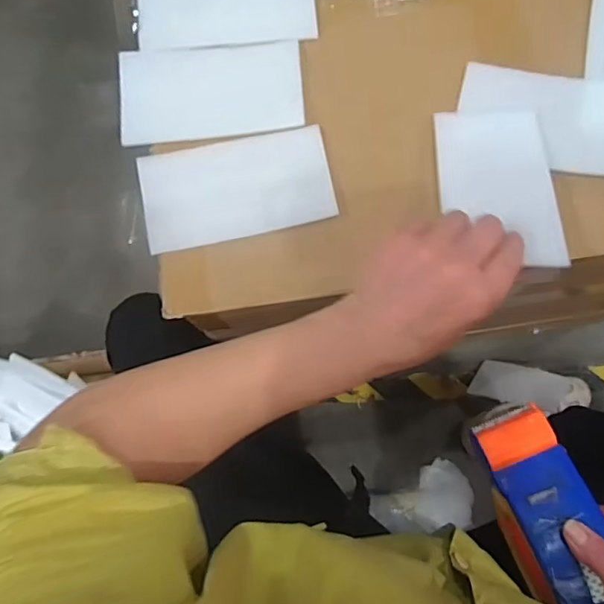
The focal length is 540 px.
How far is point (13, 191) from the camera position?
1.078 meters

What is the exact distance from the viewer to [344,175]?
416 mm

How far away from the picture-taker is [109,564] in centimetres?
22.2

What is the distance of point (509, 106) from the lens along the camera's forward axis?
0.411 metres

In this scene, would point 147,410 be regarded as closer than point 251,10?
Yes

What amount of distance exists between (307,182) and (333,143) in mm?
38

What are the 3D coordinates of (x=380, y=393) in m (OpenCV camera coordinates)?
(0.135, 0.158, 0.918)

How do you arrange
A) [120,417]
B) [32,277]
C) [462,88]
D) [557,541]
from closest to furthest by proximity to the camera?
[120,417] → [557,541] → [462,88] → [32,277]

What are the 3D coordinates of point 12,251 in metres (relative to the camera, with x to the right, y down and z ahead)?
(-0.538, -0.093, 1.059)

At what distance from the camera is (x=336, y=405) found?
91.2 centimetres

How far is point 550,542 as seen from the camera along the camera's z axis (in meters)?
0.362

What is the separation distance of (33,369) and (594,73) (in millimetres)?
635

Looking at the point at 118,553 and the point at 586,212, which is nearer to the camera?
the point at 118,553

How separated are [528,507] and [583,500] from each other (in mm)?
39

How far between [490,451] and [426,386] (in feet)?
1.697

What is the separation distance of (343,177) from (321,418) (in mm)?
568

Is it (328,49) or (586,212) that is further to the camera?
(328,49)

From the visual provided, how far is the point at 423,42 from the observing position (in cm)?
43.6

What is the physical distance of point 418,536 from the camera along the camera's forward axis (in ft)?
1.239

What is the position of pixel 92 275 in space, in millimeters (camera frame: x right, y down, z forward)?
(-404, -51, 1088)

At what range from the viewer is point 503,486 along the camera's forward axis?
385 mm

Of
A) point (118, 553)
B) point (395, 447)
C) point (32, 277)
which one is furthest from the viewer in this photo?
point (32, 277)

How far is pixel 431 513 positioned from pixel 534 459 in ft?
0.774
